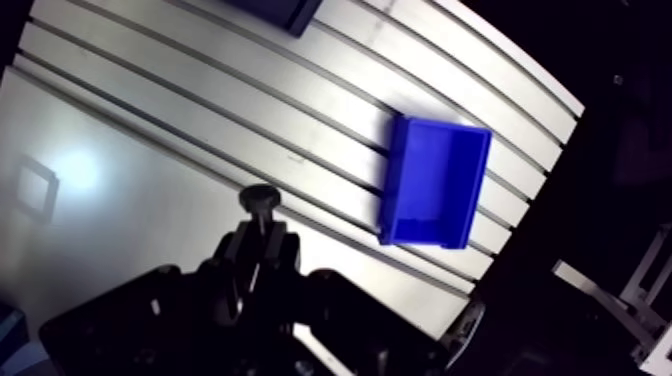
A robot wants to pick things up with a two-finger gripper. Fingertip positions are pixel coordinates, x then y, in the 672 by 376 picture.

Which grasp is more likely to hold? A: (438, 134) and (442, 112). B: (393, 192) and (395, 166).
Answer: A

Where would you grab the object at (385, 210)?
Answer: [[381, 178], [407, 180]]

